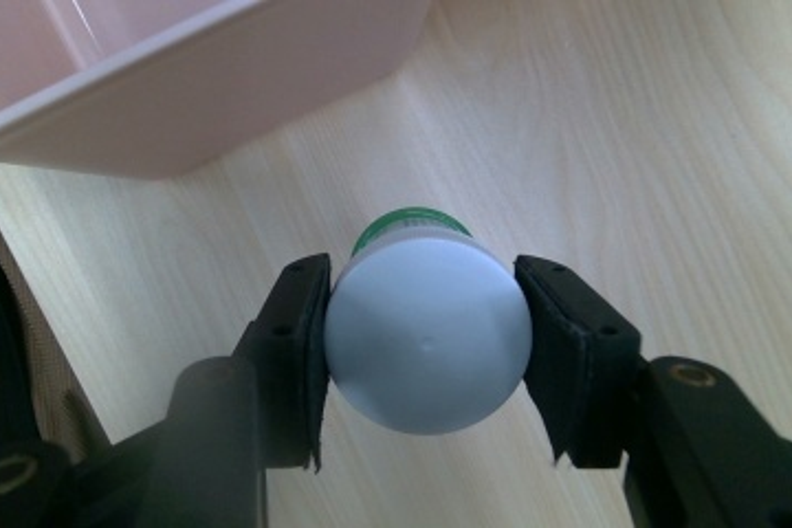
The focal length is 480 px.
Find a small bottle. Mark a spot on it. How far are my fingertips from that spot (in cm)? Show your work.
Where the fingertips would meet: at (417, 291), depth ≈ 11.2 cm
Small bottle: at (427, 315), depth ≈ 8.5 cm
Ahead = object depth - fingertip depth = 8.5 - 11.2 = -2.7 cm
Right of the fingertips ≈ 0.0 cm
Down from the fingertips ≈ 0.3 cm
Total distance = √(ahead² + right² + down²) = √((-2.7)² + 0.0² + 0.3²) = 2.7 cm
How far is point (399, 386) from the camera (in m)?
0.09
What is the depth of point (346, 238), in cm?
22.7
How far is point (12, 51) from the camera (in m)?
0.18
